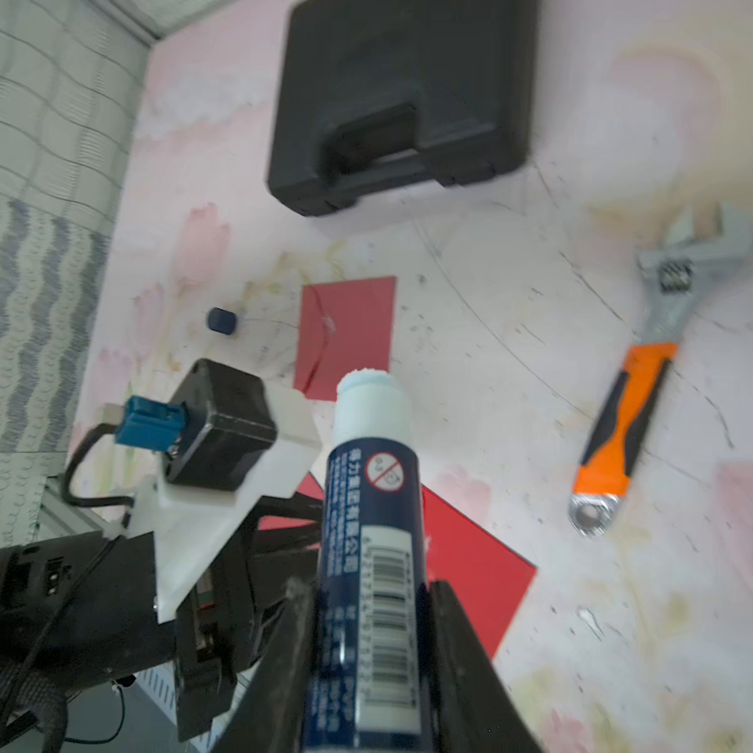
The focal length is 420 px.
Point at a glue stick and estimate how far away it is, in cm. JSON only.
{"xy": [368, 691], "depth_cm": 6.9}
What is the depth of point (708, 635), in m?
0.234
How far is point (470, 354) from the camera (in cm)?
33.2
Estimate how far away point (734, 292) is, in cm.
24.8
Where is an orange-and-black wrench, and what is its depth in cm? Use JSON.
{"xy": [682, 270], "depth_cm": 25.3}
